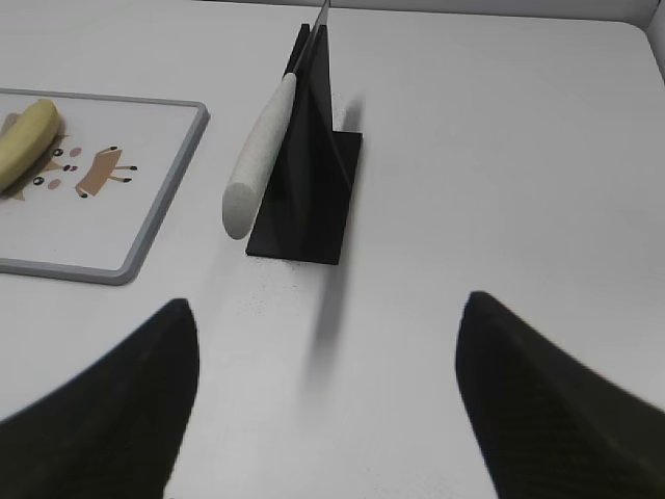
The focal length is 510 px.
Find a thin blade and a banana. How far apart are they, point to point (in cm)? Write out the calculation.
Thin blade: at (322, 20), depth: about 41.4 cm
Banana: at (31, 135), depth: about 47.6 cm
Gap across the image: about 28.3 cm
Depth gap = 47.6 - 41.4 = 6.2 cm
Distance = sqrt(gap across the image^2 + depth gap^2) = sqrt(28.3^2 + 6.2^2) = 29.0 cm
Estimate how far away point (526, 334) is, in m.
0.097
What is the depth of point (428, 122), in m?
0.513
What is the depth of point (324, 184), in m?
0.448
